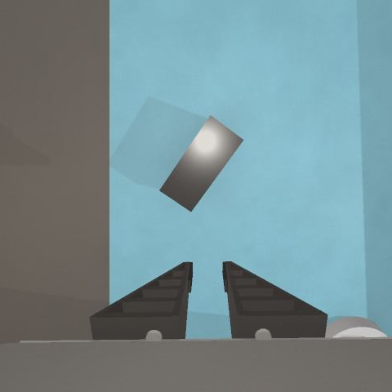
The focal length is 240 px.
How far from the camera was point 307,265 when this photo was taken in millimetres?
282

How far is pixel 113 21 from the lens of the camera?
0.753 feet

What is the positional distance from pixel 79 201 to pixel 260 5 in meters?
0.267

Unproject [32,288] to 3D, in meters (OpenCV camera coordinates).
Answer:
(-0.201, 0.114, 0.306)

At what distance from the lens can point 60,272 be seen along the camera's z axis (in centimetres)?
29.9

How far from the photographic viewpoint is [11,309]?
0.314 metres

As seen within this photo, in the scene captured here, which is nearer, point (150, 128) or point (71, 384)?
point (71, 384)

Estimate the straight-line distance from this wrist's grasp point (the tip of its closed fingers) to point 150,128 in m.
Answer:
0.168

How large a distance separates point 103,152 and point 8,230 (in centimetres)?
14.9

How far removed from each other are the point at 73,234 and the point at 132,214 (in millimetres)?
75

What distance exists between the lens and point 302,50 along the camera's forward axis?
0.228 metres

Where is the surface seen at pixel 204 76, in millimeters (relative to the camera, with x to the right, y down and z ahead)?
(9, -117, 237)

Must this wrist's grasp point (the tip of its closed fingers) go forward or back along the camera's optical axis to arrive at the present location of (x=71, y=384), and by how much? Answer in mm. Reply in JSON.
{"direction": "back", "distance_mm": 78}

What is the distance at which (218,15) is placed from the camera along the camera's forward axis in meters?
0.224

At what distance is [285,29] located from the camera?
0.224 metres

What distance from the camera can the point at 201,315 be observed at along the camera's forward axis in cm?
30.5

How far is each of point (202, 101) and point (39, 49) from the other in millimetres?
163

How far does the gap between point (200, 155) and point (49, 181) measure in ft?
0.581

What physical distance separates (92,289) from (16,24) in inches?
11.33

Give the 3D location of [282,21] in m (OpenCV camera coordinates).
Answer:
(0.080, -0.162, 0.223)

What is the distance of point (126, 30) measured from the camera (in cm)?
23.1
